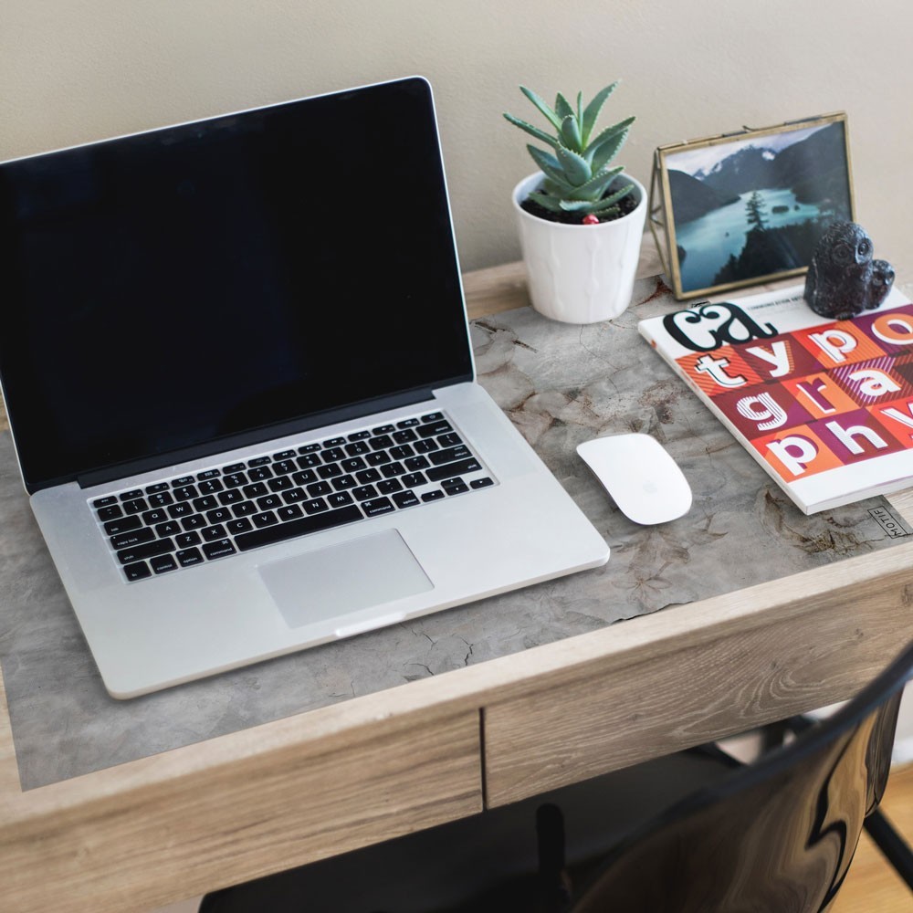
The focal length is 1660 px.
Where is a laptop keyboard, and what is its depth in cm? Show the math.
Position in the image: (286, 494)
Endpoints: (108, 538), (469, 450)
Size in the image = sqrt((469 - 108)**2 + (538 - 450)**2) = 372 px
Actual size ~ 27.3 cm
Distance from the camera = focal length * actual size / size in the image = 1660 * 27.3 / 372 = 121.8 cm
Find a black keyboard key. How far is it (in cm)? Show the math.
Position in the image: (298, 528)
Endpoints: (236, 544), (361, 511)
Size in the image = sqrt((361 - 236)**2 + (544 - 511)**2) = 129 px
Actual size ~ 9.2 cm
Distance from the camera = focal length * actual size / size in the image = 1660 * 9.2 / 129 = 118.4 cm
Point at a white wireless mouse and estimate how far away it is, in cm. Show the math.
Position in the image: (638, 477)
Endpoints: (585, 441), (686, 513)
Size in the image = sqrt((686 - 585)**2 + (513 - 441)**2) = 124 px
Actual size ~ 9.1 cm
Distance from the camera = focal length * actual size / size in the image = 1660 * 9.1 / 124 = 121.8 cm
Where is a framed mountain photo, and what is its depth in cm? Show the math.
Position in the image: (749, 202)
Endpoints: (659, 249), (847, 151)
Size in the image = sqrt((847 - 659)**2 + (249 - 151)**2) = 212 px
Actual size ~ 18.3 cm
Distance from the camera = focal length * actual size / size in the image = 1660 * 18.3 / 212 = 143.3 cm
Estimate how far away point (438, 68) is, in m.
1.409
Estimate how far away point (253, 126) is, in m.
1.204
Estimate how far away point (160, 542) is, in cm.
118.7
